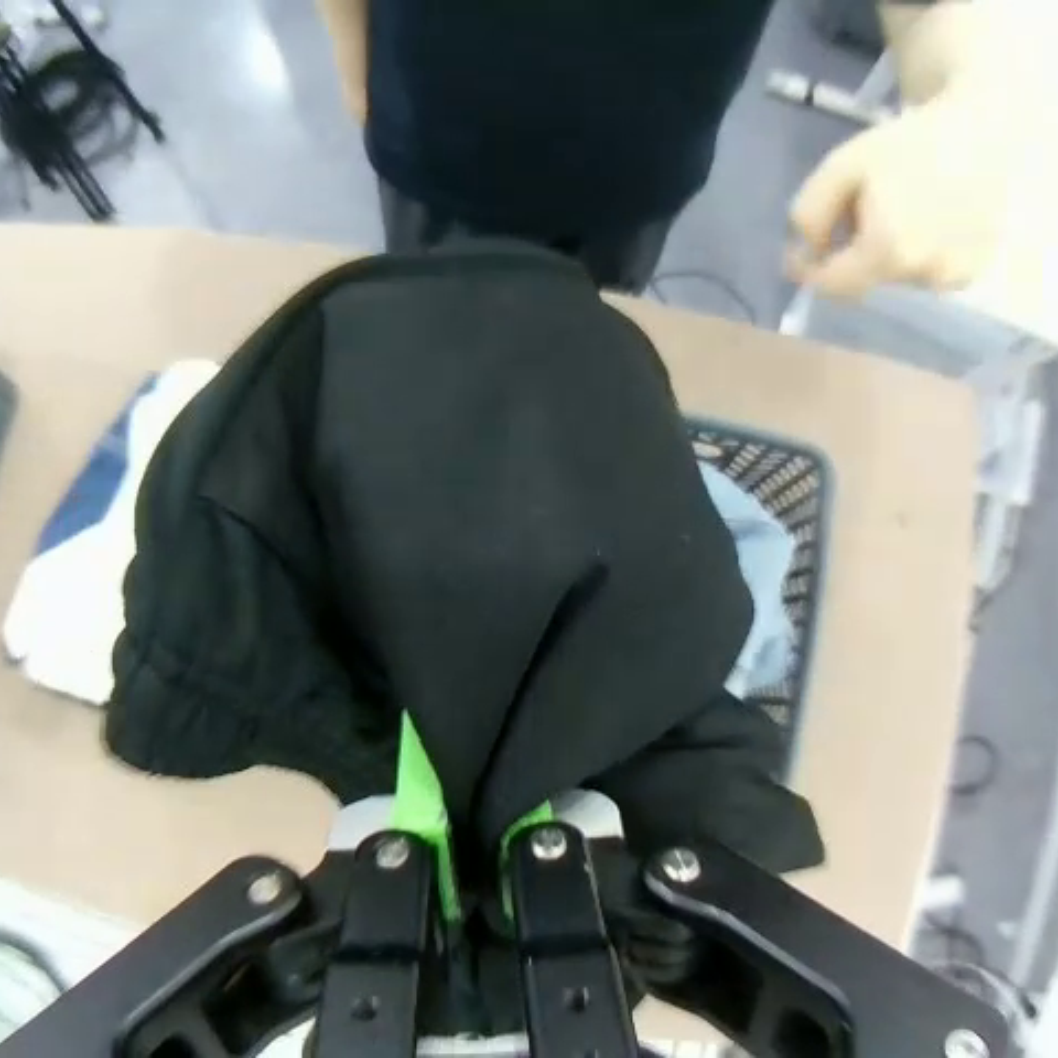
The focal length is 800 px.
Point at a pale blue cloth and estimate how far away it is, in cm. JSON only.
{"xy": [761, 538], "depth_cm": 46.4}
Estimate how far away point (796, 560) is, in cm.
52.0
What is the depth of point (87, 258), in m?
0.650
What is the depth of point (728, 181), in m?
1.678
